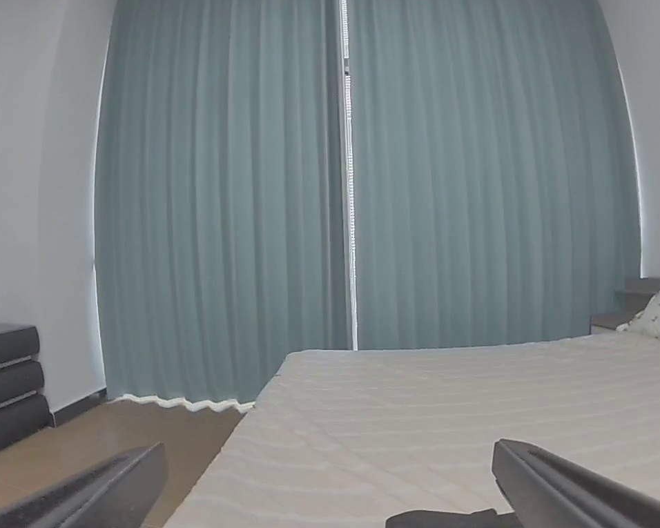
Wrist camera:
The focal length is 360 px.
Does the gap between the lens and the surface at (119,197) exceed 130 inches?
no
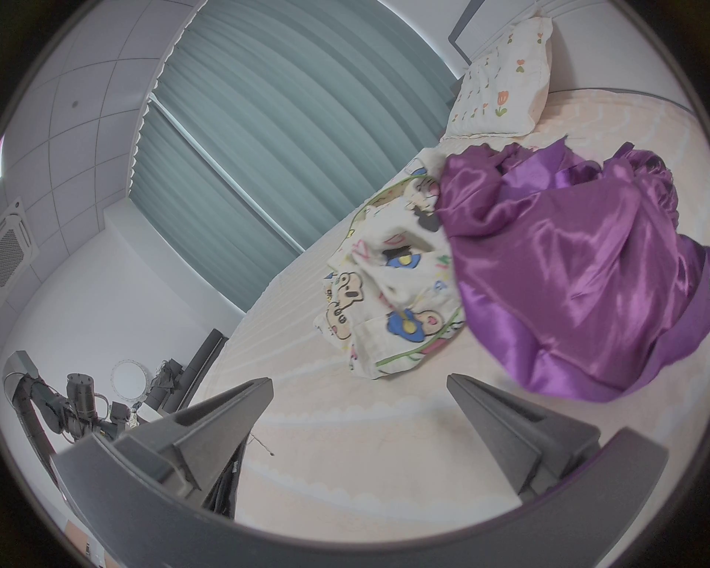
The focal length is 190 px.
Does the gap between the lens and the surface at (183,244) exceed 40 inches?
yes
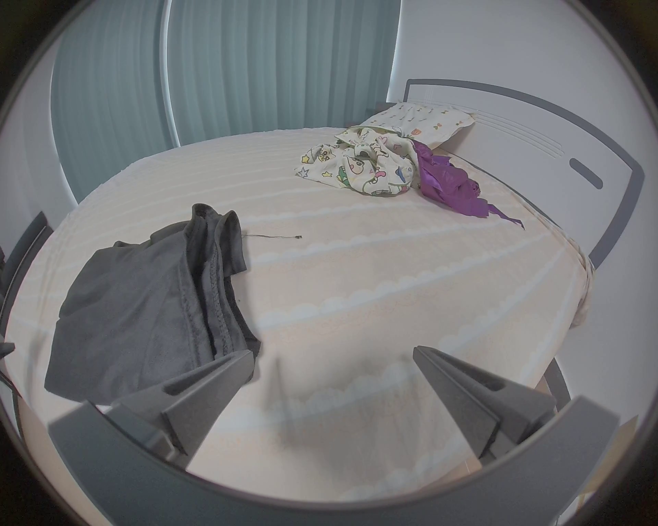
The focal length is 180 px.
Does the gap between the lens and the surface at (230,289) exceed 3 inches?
yes
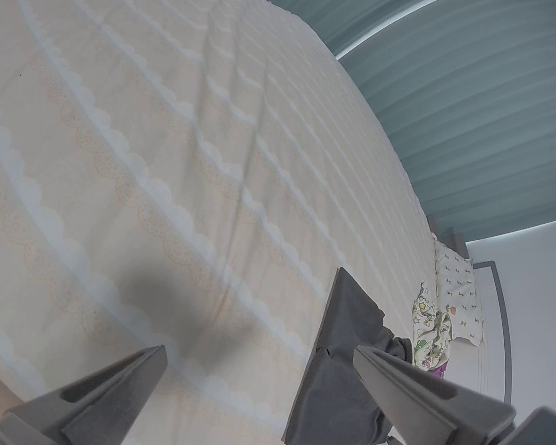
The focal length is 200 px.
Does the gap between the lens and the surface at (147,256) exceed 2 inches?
yes
